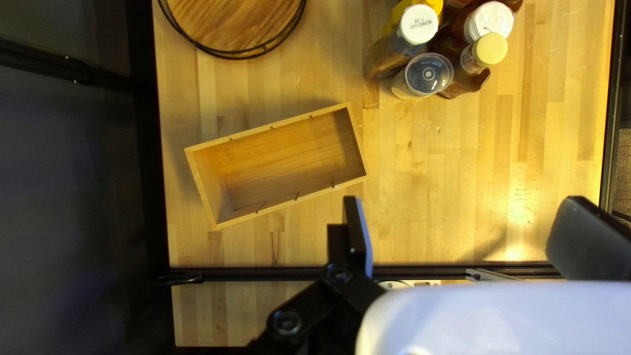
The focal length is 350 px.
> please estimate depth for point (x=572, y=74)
In this image, the depth of point (x=572, y=74) is roughly 57.8 centimetres.
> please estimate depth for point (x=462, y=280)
In this image, the depth of point (x=462, y=280) is roughly 60.8 centimetres.
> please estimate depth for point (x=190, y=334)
In this image, the depth of point (x=190, y=334) is roughly 65.6 centimetres.
